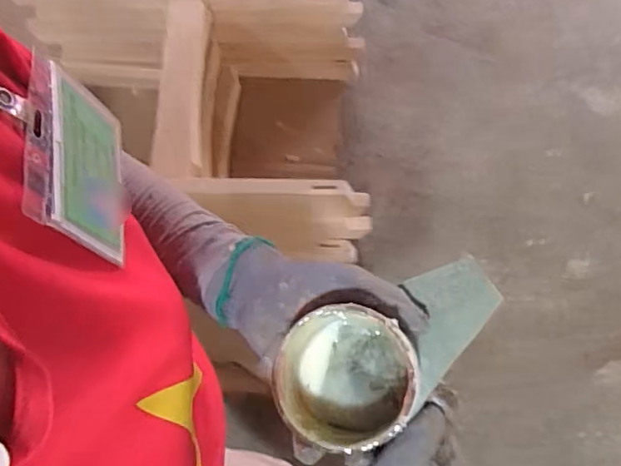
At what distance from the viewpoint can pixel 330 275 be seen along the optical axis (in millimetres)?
365

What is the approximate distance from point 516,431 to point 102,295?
4.162 feet

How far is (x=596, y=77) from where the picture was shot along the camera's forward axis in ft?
5.646

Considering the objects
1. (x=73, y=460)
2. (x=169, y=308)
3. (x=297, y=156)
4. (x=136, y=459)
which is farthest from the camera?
(x=297, y=156)

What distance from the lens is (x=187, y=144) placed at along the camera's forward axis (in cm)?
128.1

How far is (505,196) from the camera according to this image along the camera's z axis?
1564mm

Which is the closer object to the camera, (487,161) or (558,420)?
(558,420)

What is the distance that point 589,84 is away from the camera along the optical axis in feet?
5.618

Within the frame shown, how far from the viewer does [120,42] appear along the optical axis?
4.543ft

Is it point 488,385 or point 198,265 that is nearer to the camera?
point 198,265

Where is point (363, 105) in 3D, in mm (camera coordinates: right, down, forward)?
(151, -365, 1635)

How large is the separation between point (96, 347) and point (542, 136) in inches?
62.34

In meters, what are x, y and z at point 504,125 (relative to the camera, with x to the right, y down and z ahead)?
(0.558, -0.311, 1.650)

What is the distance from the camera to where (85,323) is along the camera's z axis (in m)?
0.286

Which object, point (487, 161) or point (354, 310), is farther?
point (487, 161)

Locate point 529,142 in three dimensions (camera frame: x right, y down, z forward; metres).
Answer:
(0.622, -0.256, 1.623)

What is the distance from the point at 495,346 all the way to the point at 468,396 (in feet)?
0.463

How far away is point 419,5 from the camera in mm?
1845

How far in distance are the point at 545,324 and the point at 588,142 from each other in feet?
1.834

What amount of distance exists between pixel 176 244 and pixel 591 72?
1.693 m

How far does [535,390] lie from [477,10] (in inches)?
46.79

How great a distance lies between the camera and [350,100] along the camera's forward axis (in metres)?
1.626

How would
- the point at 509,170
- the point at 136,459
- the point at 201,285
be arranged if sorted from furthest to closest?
the point at 509,170, the point at 201,285, the point at 136,459
